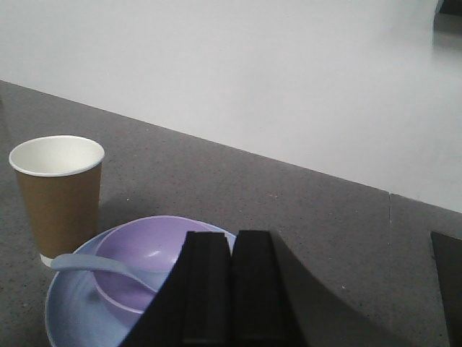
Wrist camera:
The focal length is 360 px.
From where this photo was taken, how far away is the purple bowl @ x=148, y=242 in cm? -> about 40.4 cm
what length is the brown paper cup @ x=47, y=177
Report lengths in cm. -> about 12.4 cm
